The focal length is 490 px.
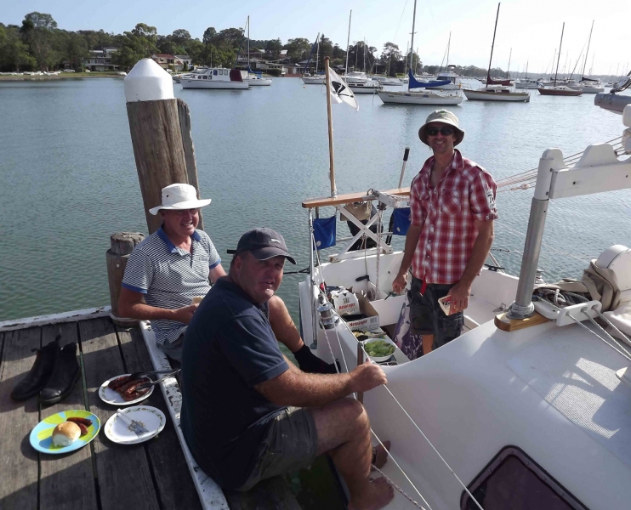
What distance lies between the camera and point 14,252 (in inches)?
382

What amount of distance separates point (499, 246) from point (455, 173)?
7712mm

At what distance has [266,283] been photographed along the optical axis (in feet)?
7.34

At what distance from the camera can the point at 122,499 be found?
97.3 inches

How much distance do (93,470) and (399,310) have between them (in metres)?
3.22

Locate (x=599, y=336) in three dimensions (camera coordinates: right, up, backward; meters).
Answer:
(1.39, -0.40, -2.38)

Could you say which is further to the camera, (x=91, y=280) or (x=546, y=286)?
(x=91, y=280)

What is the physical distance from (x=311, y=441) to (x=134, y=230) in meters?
9.62

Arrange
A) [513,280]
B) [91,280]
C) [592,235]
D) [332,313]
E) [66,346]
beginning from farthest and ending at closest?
[592,235] > [91,280] > [513,280] > [332,313] > [66,346]

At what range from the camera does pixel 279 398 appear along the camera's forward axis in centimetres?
214

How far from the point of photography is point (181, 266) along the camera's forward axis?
342 cm

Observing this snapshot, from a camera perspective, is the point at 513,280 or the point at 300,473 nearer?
the point at 300,473

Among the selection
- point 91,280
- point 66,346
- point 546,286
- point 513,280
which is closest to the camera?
point 546,286

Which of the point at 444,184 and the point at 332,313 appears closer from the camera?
the point at 444,184

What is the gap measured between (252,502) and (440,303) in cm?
170

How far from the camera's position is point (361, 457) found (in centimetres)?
244

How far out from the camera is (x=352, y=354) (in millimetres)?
3814

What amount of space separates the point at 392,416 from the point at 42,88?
180ft

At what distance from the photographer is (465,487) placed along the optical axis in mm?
2268

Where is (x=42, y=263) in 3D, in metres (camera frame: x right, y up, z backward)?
(-5.21, -0.15, -9.31)

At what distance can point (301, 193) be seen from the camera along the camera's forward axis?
14.1 metres

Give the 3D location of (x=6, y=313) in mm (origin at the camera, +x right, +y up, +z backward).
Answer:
(-4757, -896, -7492)

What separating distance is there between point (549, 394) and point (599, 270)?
1.01 m
